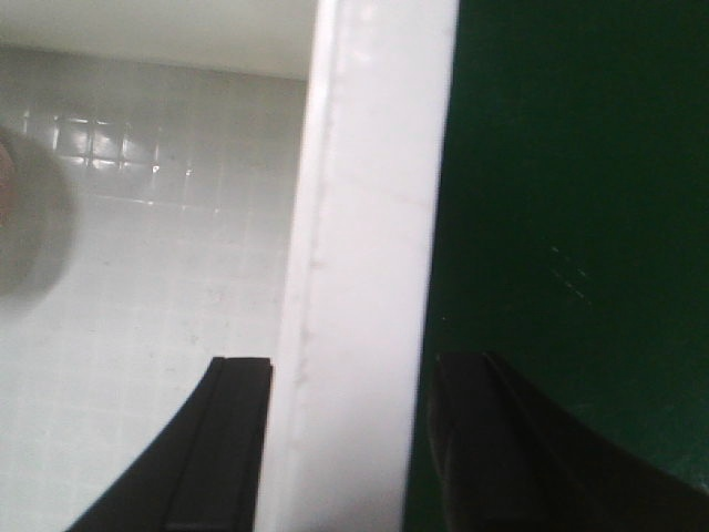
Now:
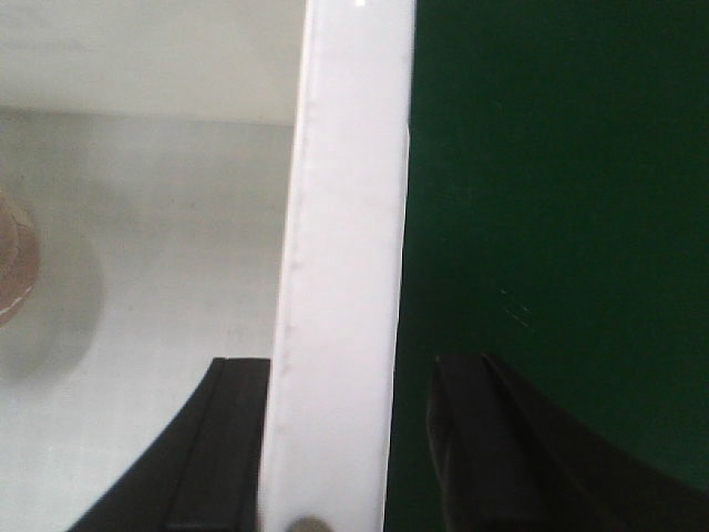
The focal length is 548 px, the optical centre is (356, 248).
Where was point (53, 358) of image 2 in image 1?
out of view
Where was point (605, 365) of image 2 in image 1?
[674, 349]
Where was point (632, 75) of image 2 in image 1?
out of view
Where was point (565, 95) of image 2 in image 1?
out of view
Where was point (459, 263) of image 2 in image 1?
[497, 209]
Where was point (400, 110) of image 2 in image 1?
moved
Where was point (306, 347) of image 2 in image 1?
moved
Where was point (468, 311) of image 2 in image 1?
[504, 274]
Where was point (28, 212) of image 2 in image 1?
out of view
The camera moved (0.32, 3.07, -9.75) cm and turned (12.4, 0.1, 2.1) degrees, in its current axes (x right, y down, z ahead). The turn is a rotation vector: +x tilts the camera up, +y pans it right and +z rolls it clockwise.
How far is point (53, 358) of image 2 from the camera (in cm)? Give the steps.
Match in image 1: out of view, so can't triangulate
Estimated depth ≈ 29.8 cm
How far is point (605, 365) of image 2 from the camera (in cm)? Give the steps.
Match in image 1: (674, 349)
Lens distortion: small
Corrected for the turn = (674, 349) rotated by (-12.4, -0.1, -2.1) degrees = (699, 466)
Shift in y = 466 - 365 = 101 px
Pixels from centre = 466 - 248 = 218 px
Depth = (focal length * move down - pixels from centre * move ahead) / shift = (548 * 3.07 - 218 * (-9.75)) / 101 = (1682.36 - (-2125.5)) / 101 = 3807.86 / 101 = 37.7 cm
